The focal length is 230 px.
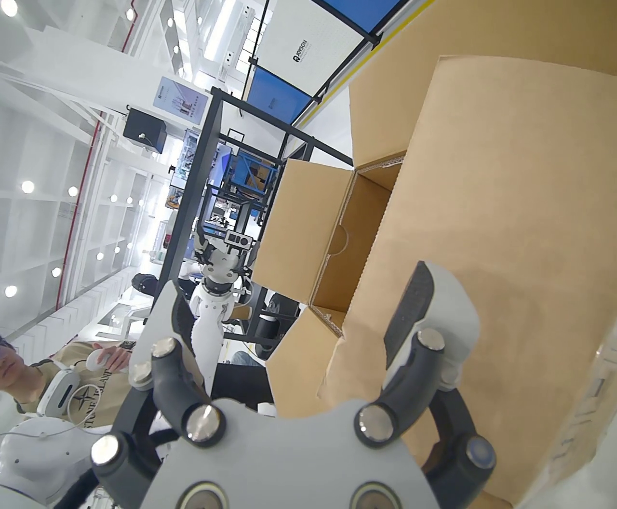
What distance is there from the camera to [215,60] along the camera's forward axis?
173.94 inches

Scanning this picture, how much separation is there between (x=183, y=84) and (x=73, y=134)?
1.94 m

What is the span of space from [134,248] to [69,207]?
5.205ft

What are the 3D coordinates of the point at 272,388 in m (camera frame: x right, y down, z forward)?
(-0.047, 0.190, 0.332)

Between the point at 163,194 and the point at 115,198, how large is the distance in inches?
33.99

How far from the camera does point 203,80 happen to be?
4496mm

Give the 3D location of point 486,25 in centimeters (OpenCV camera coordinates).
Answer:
(13.4, -17.2, 15.0)

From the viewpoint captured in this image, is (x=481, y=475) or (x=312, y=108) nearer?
(x=481, y=475)

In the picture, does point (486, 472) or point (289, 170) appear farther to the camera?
point (289, 170)

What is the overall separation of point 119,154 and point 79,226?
1.46 m

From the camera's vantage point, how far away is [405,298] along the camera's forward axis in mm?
92

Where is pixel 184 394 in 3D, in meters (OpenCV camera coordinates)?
(-0.034, 0.039, 0.065)

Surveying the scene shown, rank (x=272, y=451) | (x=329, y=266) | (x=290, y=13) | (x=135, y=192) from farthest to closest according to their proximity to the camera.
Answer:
(x=135, y=192), (x=290, y=13), (x=329, y=266), (x=272, y=451)

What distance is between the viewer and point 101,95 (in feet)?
8.77

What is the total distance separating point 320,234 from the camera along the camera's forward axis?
378 millimetres

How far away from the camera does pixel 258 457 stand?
5.2 cm

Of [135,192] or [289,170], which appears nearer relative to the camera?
[289,170]

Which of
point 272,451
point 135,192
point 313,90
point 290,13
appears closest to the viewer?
point 272,451

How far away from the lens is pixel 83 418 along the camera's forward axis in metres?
0.69

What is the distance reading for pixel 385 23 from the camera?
2060mm

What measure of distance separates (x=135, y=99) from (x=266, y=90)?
1816mm

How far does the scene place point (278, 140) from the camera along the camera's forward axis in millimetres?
3977

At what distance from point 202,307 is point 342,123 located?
256.6cm
